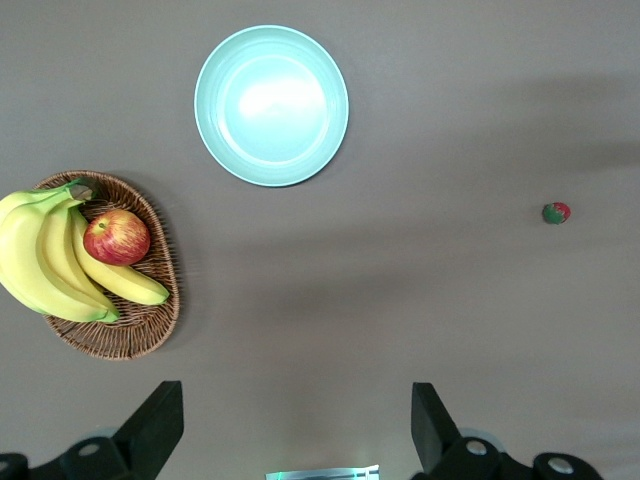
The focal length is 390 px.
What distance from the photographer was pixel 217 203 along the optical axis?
0.550 meters

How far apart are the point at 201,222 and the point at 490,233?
419 millimetres

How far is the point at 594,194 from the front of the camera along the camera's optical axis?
21.65 inches

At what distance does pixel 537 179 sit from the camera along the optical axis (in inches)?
21.43

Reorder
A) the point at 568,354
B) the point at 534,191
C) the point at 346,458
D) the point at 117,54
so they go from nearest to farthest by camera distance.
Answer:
the point at 117,54 < the point at 534,191 < the point at 568,354 < the point at 346,458

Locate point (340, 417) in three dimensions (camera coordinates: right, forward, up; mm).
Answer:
(29, 635, -285)

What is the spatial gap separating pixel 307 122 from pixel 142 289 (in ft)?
1.054

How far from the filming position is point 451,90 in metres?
0.515

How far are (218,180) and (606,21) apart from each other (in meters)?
0.550

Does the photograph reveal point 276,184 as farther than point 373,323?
No

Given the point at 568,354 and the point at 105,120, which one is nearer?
the point at 105,120

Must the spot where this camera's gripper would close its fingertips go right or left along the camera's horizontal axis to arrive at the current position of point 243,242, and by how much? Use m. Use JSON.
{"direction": "left", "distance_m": 0.105}

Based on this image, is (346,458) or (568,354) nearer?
(568,354)

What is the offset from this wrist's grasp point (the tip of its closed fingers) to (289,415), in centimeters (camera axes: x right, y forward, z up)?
(-4.5, 47.0, -21.9)

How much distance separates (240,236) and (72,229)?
0.717ft

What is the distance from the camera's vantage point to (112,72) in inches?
20.00

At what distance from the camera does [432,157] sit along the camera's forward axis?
0.537 m

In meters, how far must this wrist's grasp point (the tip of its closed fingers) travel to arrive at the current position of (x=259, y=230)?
0.412

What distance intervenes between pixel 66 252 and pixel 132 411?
0.299 metres

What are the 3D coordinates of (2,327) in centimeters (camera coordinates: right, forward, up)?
(-49.6, 59.5, -12.9)

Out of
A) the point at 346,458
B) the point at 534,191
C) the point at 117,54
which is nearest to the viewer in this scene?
the point at 117,54

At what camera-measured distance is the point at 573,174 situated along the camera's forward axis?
21.38 inches

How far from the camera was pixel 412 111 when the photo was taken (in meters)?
0.522

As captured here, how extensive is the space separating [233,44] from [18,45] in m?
0.284

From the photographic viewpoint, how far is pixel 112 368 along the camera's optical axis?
613 mm

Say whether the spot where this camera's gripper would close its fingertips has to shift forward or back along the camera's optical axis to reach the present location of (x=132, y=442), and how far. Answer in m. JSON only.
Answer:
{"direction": "back", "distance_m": 0.051}

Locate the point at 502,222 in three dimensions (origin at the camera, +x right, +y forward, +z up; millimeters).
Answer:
(260, 559, 32)
